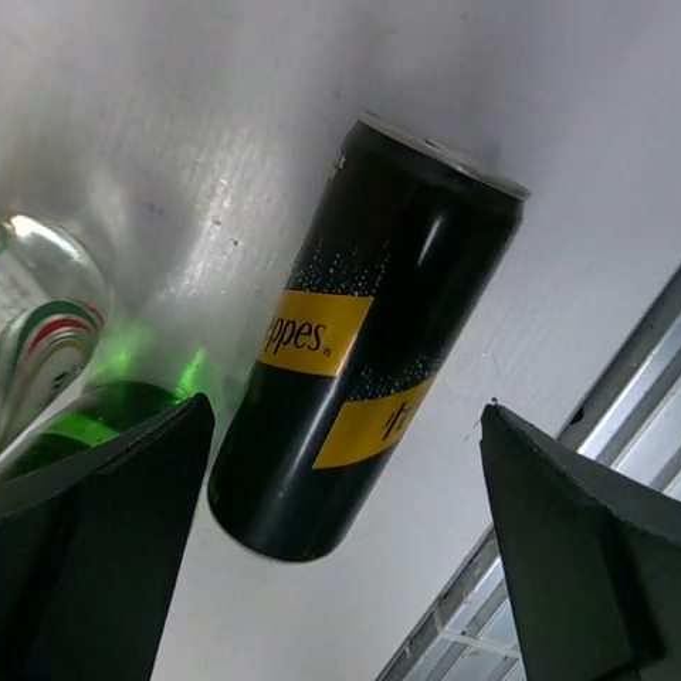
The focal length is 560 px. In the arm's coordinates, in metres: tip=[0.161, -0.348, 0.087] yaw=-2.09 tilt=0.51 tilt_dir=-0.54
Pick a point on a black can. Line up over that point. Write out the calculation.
Black can: pixel (412, 230)
Where the gripper would land: (346, 390)
Error right in the picture ~ 0.017 m
Error up in the picture ~ 0.047 m
Picture right, in the arm's axes = (cos(yaw), sin(yaw)) = (cos(-2.09), sin(-2.09)) = (-0.496, -0.868)
Picture up, in the arm's axes = (-sin(yaw), cos(yaw)) = (0.868, -0.496)
Move = error right * picture right + error up * picture up = 0.017 * (-0.496, -0.868) + 0.047 * (0.868, -0.496) = (0.032, -0.038) m
New position = tip + move = (0.161, -0.348) + (0.032, -0.038) = (0.193, -0.386) m
Distance to move = sqrt(0.032**2 + (-0.038)**2) = 0.050 m
Lined up already (within 0.02 m)? 0.050 >= 0.02, so no
